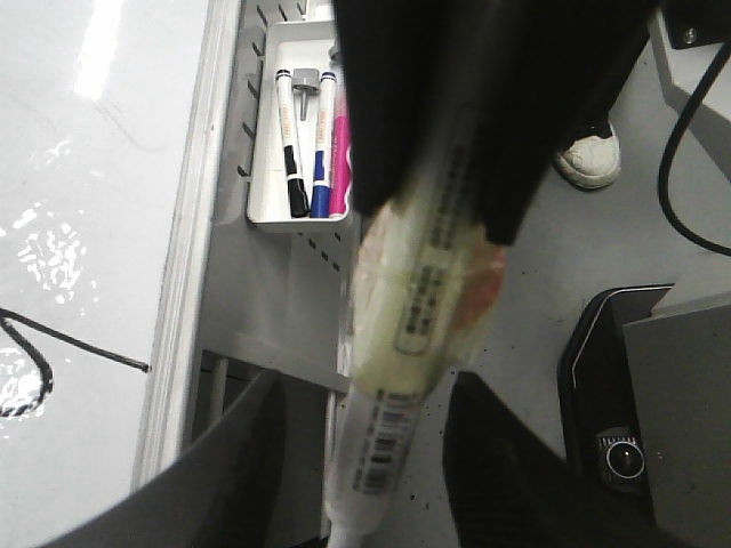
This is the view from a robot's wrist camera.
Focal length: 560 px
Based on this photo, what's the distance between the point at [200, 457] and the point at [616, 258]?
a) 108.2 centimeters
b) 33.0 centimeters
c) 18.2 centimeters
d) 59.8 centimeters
a
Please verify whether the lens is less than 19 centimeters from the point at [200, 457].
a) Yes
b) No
a
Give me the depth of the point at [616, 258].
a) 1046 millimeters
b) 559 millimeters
a
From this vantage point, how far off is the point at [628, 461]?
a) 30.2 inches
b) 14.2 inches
a
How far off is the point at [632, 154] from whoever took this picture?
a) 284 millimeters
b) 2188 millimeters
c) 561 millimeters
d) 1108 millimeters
d
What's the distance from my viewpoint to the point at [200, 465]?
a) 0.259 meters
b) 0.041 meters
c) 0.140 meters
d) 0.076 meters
d
